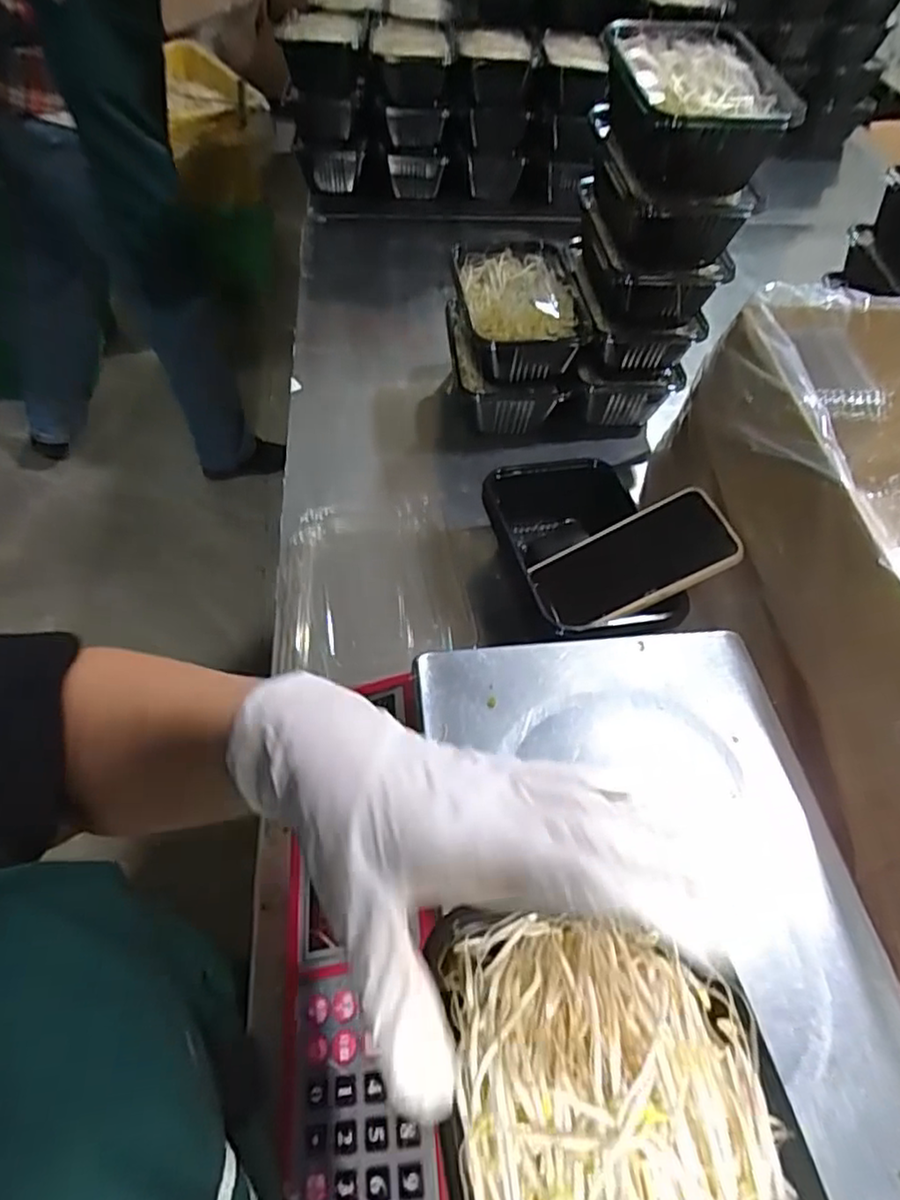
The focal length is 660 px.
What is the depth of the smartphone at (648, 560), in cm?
52.0
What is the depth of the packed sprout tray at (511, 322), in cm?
66.4
